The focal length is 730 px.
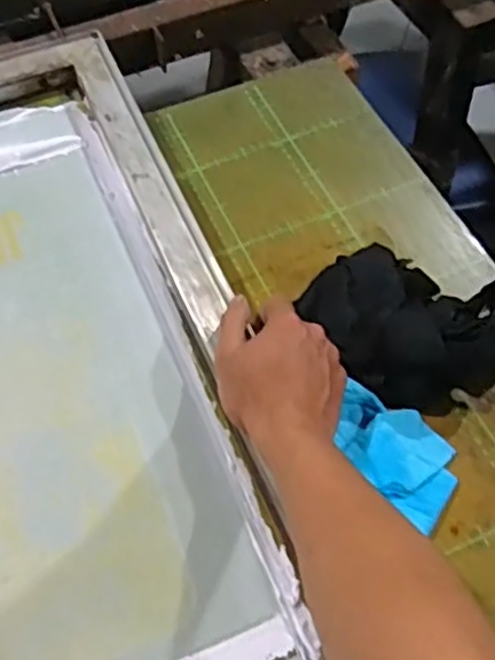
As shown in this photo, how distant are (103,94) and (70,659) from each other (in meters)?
0.492

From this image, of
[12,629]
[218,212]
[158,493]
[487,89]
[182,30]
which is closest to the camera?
[12,629]

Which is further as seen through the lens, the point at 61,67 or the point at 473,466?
the point at 61,67

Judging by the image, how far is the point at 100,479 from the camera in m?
0.553

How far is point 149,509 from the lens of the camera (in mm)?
549

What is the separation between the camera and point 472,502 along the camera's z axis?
0.575 meters

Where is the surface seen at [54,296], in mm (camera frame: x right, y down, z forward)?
(-166, -29, 615)

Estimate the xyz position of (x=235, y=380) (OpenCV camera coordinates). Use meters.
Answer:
(-0.010, 0.037, 0.545)

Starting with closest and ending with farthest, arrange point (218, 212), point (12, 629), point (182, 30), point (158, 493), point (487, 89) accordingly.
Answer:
point (12, 629) < point (158, 493) < point (218, 212) < point (182, 30) < point (487, 89)

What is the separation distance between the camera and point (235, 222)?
0.693 meters

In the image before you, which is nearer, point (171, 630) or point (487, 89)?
point (171, 630)

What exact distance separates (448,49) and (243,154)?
375 mm

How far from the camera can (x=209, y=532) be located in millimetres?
545

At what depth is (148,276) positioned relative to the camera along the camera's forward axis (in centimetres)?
63.0

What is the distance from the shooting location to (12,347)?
0.593 meters

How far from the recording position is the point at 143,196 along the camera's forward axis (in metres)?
0.645

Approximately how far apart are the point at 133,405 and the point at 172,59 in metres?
0.416

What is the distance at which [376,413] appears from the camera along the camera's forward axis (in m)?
0.595

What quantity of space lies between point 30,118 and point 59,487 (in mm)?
364

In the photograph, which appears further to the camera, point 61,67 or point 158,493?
point 61,67

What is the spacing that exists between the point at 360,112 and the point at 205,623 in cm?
50.1

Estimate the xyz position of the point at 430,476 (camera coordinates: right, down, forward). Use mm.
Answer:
(136, 109, 574)

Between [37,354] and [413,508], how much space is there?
0.315 meters
